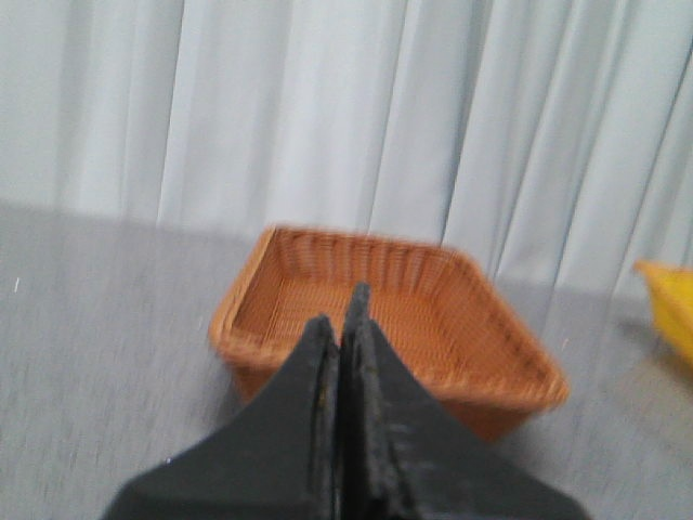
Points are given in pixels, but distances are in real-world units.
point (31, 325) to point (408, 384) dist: 45.6 centimeters
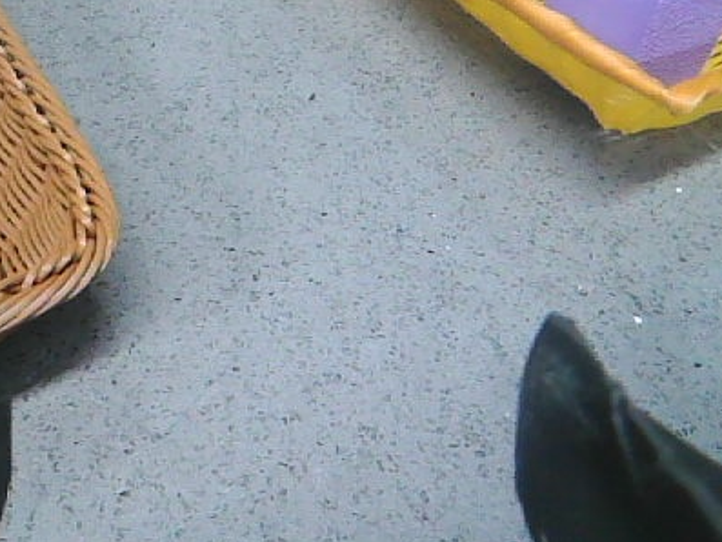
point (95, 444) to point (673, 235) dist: 25.9 centimeters
